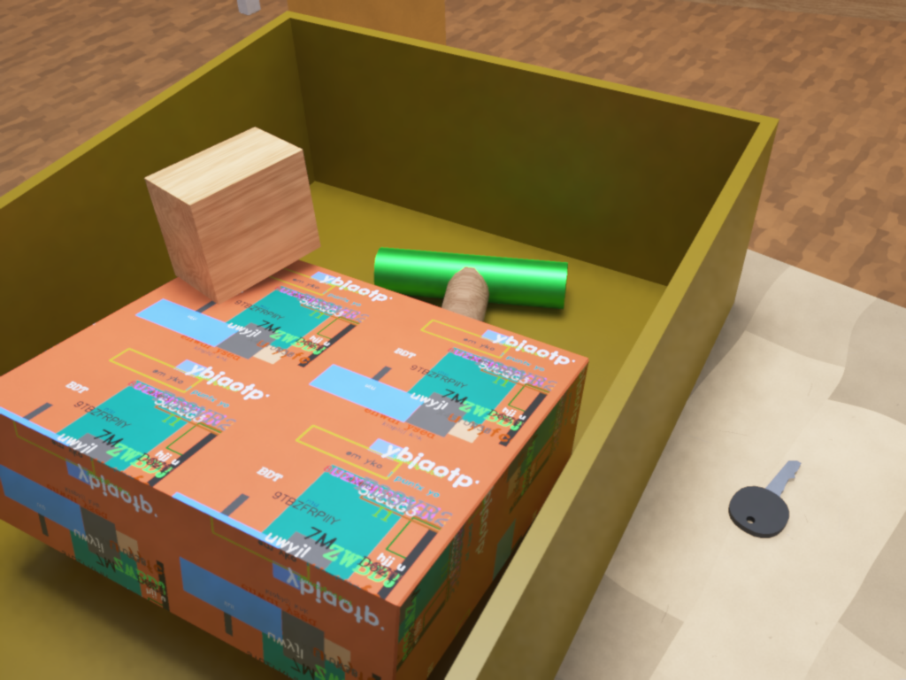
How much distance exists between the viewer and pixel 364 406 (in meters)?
0.366

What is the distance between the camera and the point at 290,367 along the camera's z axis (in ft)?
1.264

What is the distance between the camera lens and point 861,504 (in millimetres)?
427

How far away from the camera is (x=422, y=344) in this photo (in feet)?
1.338

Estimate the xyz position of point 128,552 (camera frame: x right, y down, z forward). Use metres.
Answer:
(-0.124, 0.081, 0.347)

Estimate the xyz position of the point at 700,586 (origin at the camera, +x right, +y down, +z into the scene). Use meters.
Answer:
(0.108, 0.108, 0.397)

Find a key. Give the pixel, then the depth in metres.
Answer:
(763,505), 0.423 metres

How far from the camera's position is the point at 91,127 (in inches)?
89.07

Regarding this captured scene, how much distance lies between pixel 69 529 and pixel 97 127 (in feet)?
6.966

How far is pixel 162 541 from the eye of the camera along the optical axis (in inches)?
13.07

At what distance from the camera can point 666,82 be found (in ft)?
7.710

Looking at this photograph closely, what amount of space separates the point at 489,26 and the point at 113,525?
2489 mm

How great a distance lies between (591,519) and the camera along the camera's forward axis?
32.8cm

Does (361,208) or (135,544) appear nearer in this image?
(135,544)

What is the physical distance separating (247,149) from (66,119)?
211.8 centimetres

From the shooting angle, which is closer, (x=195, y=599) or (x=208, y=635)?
(x=195, y=599)

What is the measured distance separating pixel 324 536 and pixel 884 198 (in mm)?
1947

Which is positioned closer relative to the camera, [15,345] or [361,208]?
[15,345]
